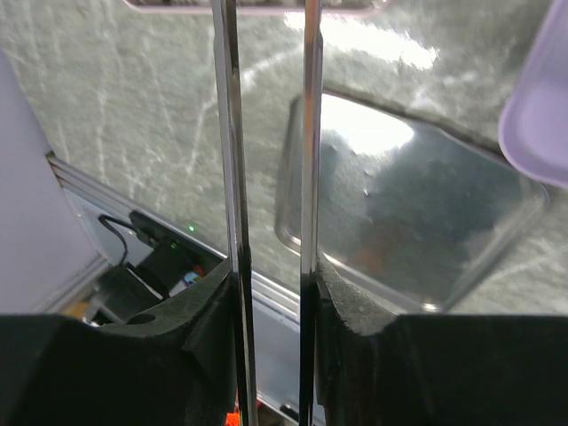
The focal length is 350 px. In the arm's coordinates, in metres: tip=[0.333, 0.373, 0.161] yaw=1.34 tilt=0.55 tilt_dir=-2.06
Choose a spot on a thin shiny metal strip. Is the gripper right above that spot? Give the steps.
Thin shiny metal strip: at (312, 35)
Where the gripper would land: (389, 118)
Error right in the image ≈ 0.013 m (as if seen from straight overhead; perspective puts the point's pixel left of the landing spot)
Error up in the image ≈ 0.088 m
Image right, in the arm's axes = (cos(yaw), sin(yaw)) = (cos(1.34), sin(1.34)) = (0.229, 0.973)
Image up, in the arm's axes = (-sin(yaw), cos(yaw)) = (-0.973, 0.229)
Move = error right · image right + error up · image up = 0.013 · (0.229, 0.973) + 0.088 · (-0.973, 0.229) = (-0.083, 0.033) m
Goal = tip + move = (0.333, 0.373) + (-0.083, 0.033) = (0.250, 0.406) m
Distance to move = √((-0.083)² + 0.033²) = 0.089 m
Lined up (within 0.02 m)? 0.089 ≥ 0.02, so no
